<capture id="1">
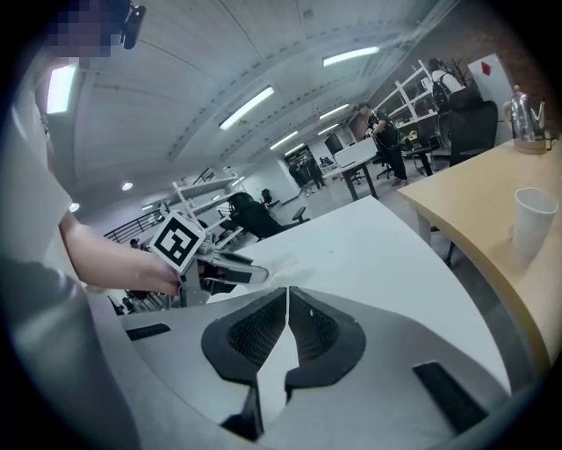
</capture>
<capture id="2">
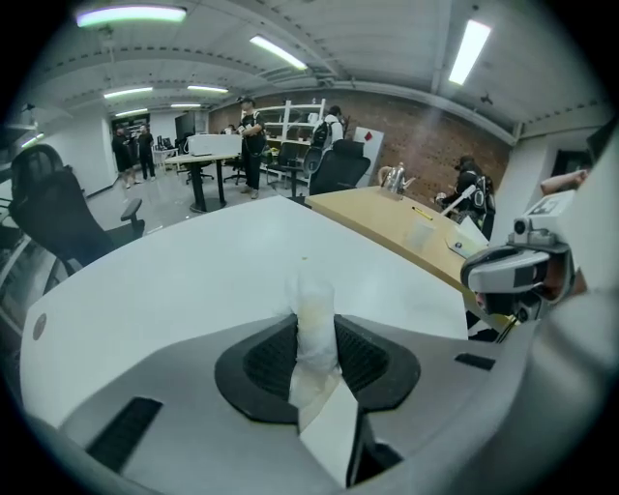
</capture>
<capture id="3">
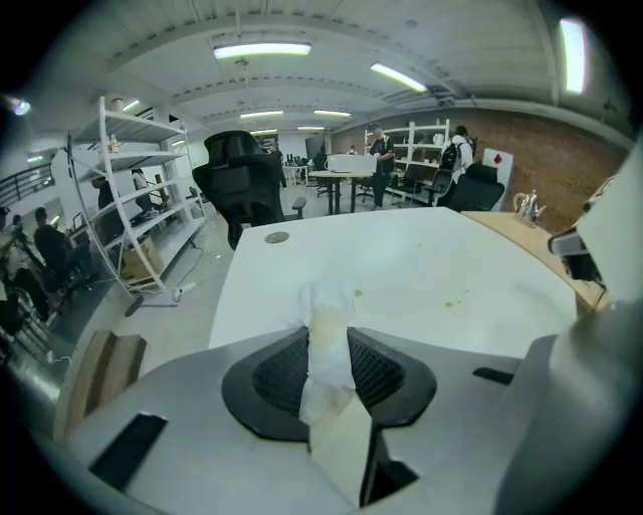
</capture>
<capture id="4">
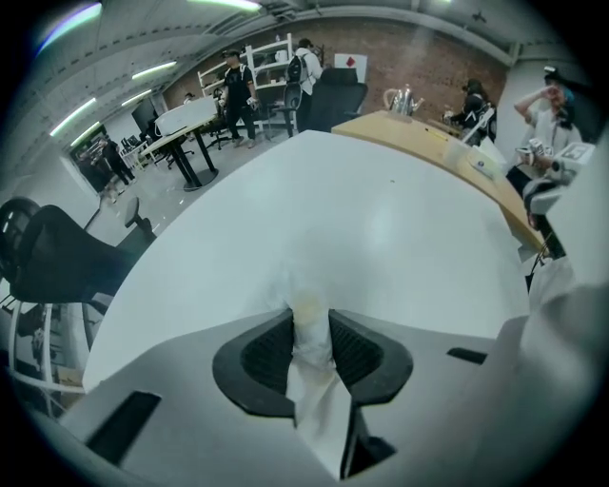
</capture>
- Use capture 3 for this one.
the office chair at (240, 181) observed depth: 0.65 m.
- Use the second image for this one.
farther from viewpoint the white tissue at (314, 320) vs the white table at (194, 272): The white table.
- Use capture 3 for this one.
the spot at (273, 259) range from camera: 0.27 m.
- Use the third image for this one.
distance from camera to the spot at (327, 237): 0.33 m.
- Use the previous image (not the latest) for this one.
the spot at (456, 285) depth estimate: 0.20 m.
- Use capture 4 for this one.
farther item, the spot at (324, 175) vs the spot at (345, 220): The spot at (324, 175).
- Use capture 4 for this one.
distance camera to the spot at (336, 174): 0.22 m.
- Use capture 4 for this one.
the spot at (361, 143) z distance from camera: 0.31 m.
